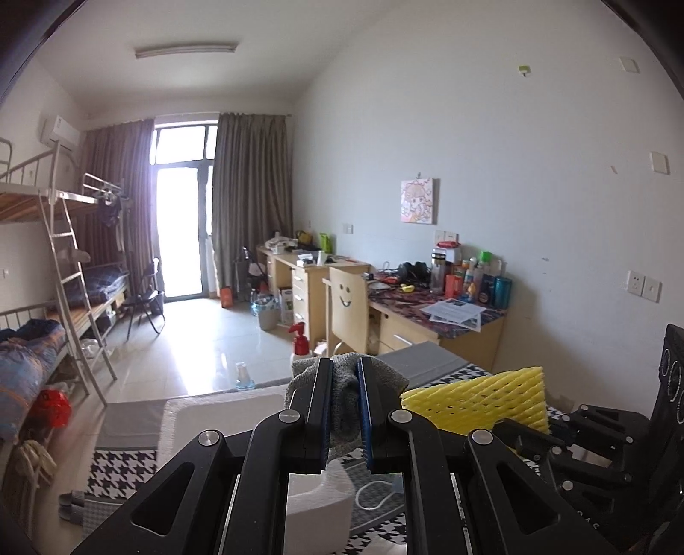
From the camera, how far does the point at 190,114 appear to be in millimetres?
2599

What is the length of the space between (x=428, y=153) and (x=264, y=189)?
270.8 cm

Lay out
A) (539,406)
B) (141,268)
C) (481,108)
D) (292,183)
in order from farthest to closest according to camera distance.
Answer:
(292,183)
(141,268)
(481,108)
(539,406)

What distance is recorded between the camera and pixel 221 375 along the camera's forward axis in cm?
181.0

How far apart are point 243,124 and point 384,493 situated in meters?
4.168

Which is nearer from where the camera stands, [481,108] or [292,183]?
[481,108]

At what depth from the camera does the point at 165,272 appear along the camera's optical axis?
10.307ft

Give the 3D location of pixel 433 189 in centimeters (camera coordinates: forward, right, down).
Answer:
(147.7, 55.4, -67.4)

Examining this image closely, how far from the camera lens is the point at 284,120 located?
10.767ft

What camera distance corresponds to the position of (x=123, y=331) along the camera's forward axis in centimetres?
219.3

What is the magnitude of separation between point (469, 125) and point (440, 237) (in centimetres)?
72.1

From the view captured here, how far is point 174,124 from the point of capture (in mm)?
2560

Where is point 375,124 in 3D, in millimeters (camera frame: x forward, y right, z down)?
(1829, 259, -1433)

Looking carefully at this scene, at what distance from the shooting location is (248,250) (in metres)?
3.446

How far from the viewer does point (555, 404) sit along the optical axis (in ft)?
2.966

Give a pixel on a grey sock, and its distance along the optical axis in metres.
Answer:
(342, 384), 0.110 metres

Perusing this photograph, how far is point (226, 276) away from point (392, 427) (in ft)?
12.357

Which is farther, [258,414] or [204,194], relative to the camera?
[204,194]
